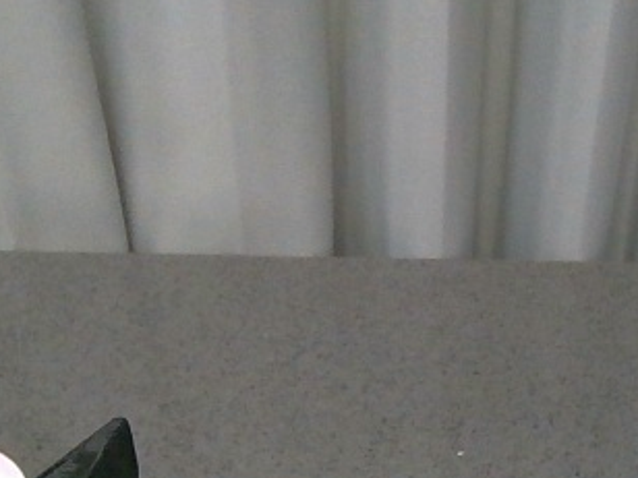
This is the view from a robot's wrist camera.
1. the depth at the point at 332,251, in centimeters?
I'd estimate 72 cm.
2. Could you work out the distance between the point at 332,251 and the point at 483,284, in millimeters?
Looks like 137 mm.
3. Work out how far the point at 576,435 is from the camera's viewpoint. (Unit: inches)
I'd estimate 20 in.
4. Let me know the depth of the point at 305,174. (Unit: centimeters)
Somewhere near 67 cm.
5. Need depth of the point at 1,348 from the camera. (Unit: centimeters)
It's 61 cm away.
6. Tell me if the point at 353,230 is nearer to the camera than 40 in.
yep
